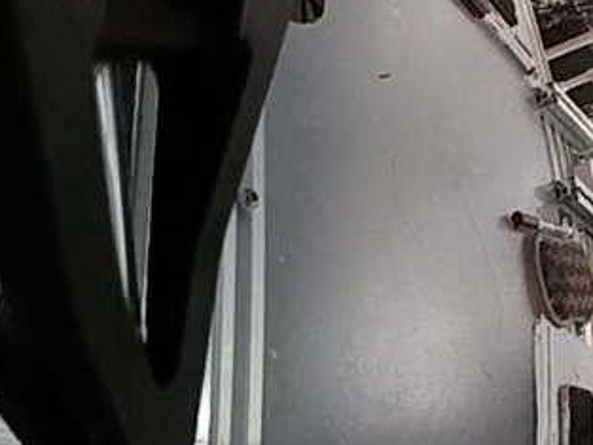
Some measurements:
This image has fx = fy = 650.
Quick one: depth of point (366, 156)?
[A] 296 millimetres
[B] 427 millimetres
B
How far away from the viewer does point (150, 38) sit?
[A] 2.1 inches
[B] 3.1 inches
B
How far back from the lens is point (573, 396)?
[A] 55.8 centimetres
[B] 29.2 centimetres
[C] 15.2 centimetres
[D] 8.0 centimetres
A
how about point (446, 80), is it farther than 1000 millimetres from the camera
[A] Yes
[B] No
B
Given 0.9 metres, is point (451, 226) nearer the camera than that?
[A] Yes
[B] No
A
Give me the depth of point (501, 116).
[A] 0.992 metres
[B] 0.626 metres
B
